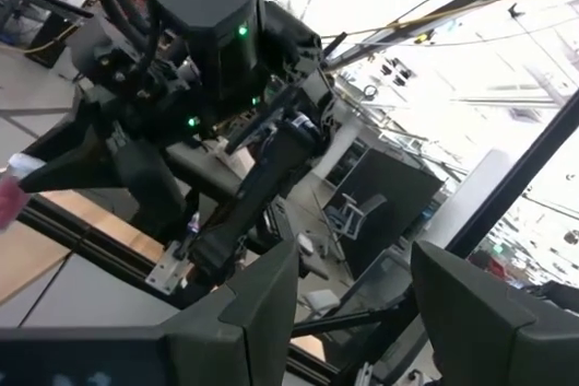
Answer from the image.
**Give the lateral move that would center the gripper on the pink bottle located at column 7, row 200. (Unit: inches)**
left 10.0in

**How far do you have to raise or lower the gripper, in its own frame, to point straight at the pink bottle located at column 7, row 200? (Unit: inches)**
down 1.7in

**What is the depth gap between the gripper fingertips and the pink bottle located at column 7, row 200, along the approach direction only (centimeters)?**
15.3cm

